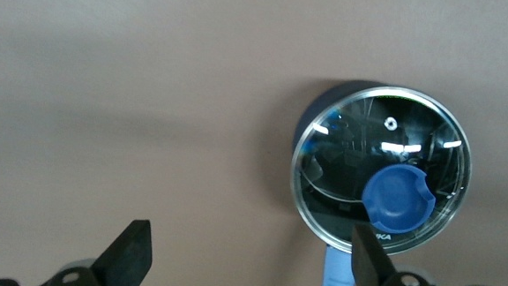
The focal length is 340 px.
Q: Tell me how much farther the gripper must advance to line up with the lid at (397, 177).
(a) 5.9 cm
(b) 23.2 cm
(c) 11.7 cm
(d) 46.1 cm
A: c
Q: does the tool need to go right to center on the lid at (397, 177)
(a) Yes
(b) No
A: a
